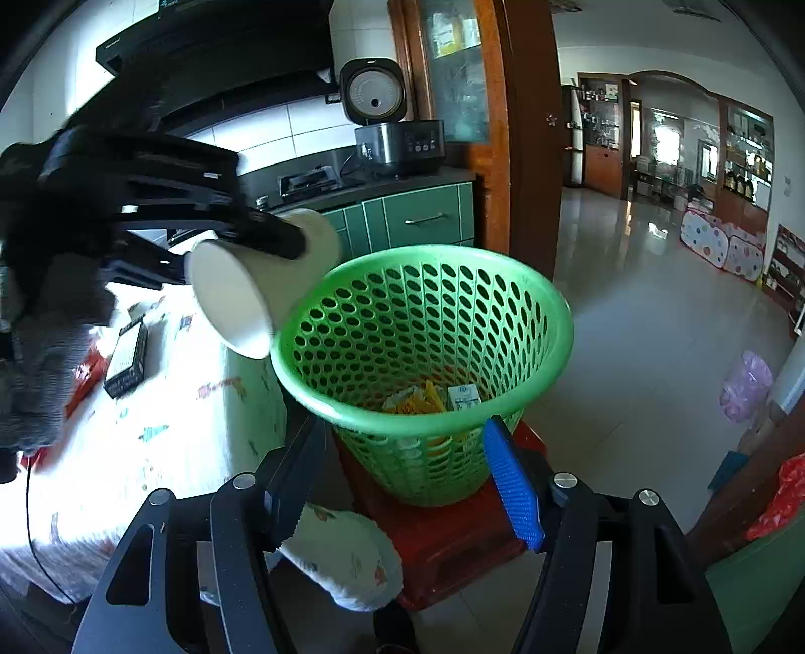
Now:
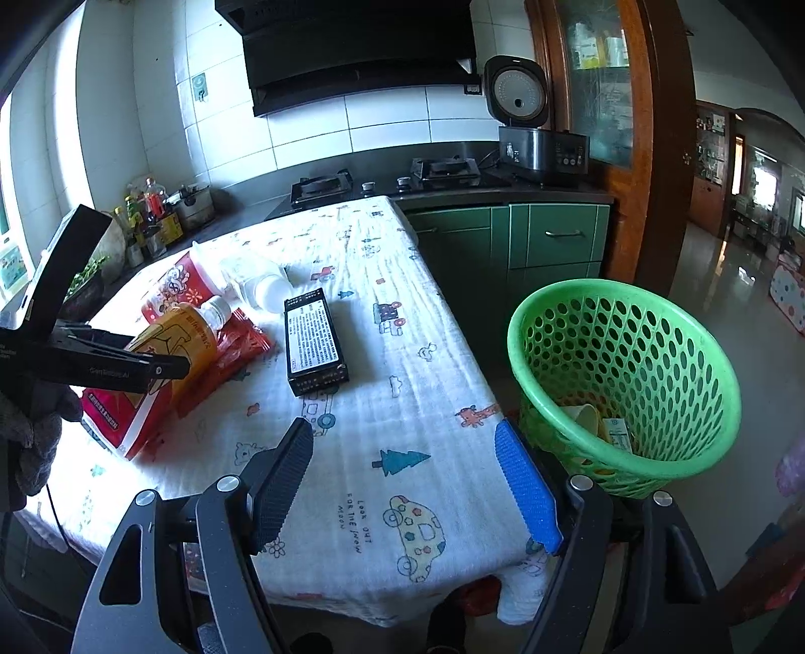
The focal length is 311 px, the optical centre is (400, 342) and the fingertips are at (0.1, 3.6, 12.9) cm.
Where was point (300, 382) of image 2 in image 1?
[110, 387]
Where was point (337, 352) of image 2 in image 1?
[133, 359]
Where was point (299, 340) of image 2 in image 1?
[117, 356]
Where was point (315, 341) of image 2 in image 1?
[124, 354]
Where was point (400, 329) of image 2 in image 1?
[187, 333]
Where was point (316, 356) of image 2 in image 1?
[121, 365]
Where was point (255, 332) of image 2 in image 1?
[100, 358]
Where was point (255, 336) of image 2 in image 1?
[100, 361]
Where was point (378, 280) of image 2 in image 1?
[191, 297]
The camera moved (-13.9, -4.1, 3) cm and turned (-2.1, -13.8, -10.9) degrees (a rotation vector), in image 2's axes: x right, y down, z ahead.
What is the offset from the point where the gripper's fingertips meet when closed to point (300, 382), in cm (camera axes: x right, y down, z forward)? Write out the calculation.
Match in image 1: (110, 387)
Lens distortion: too large to triangulate
Estimated depth ≈ 21.1 cm
Right of the camera ≈ -7.1 cm
Down from the camera ≈ 2.8 cm
Offset = (right, down, depth) − fingertips = (-7.1, 2.8, 21.1) − (0.1, 3.6, 12.9) = (-7.2, -0.8, 8.2) cm
Would the fingertips close on that exact spot? no
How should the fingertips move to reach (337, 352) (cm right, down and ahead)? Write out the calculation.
Match in image 1: (133, 359)
Lens distortion: too large to triangulate
Estimated depth ≈ 22.5 cm
Right of the camera ≈ -4.7 cm
Down from the camera ≈ 0.8 cm
Offset = (right, down, depth) − fingertips = (-4.7, 0.8, 22.5) − (0.1, 3.6, 12.9) = (-4.8, -2.8, 9.6) cm
Would the fingertips close on that exact spot? no
